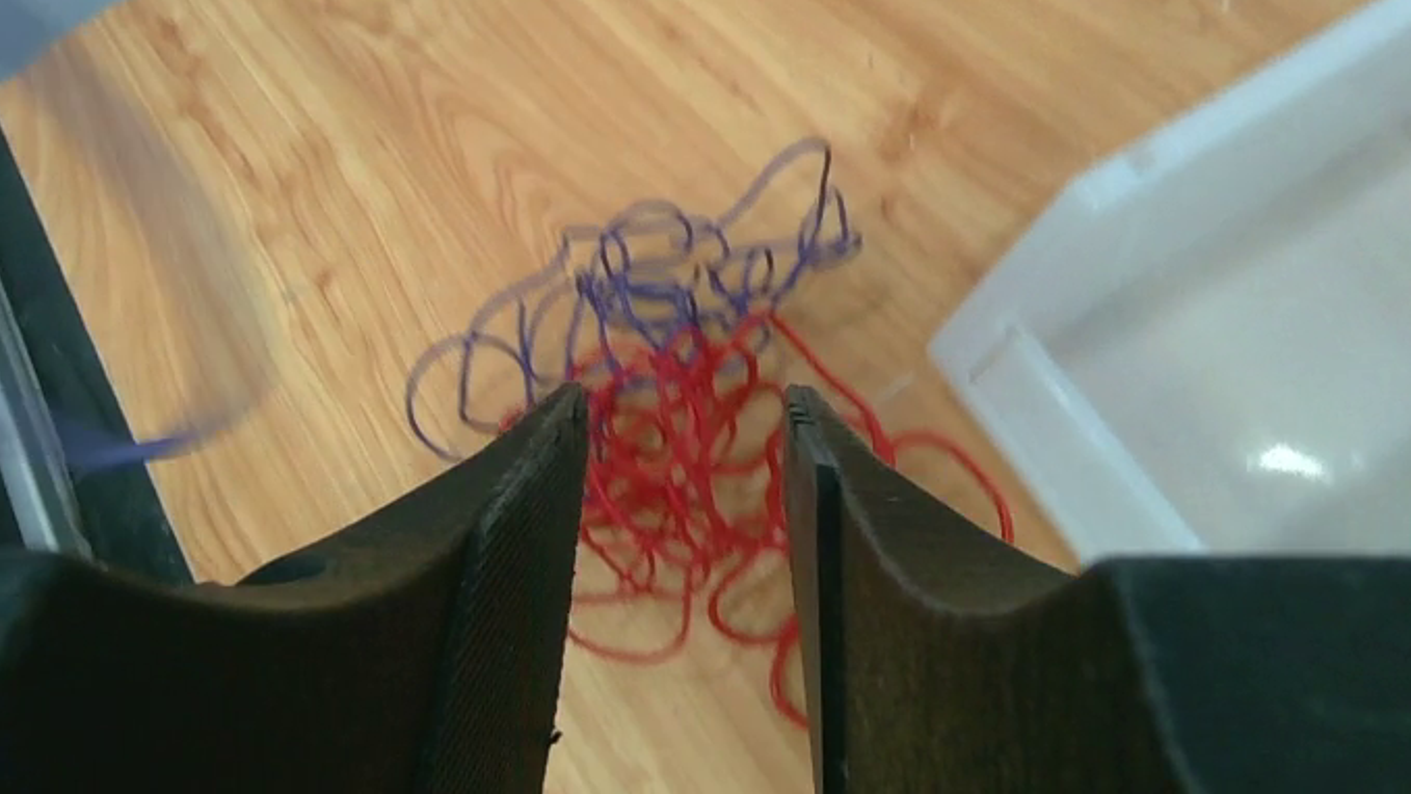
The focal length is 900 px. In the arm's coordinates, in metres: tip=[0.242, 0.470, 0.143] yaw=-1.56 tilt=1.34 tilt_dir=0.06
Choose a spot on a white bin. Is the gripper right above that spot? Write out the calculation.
White bin: pixel (1272, 358)
Going straight down, the gripper lands at: (785, 553)
Offset right in the image: about 0.144 m
Offset up in the image: about 0.049 m
Image right, in the arm's axes = (cos(yaw), sin(yaw)) = (cos(-1.56), sin(-1.56)) = (0.011, -1.000)
Image up, in the arm's axes = (-sin(yaw), cos(yaw)) = (1.000, 0.011)
Move = offset right * image right + offset up * image up = 0.144 * (0.011, -1.000) + 0.049 * (1.000, 0.011) = (0.051, -0.143) m
New position = tip + move = (0.242, 0.470) + (0.051, -0.143) = (0.293, 0.327) m
Distance to move = sqrt(0.051^2 + (-0.143)^2) = 0.152 m
Lined up (within 0.02 m)? 0.152 >= 0.02, so no
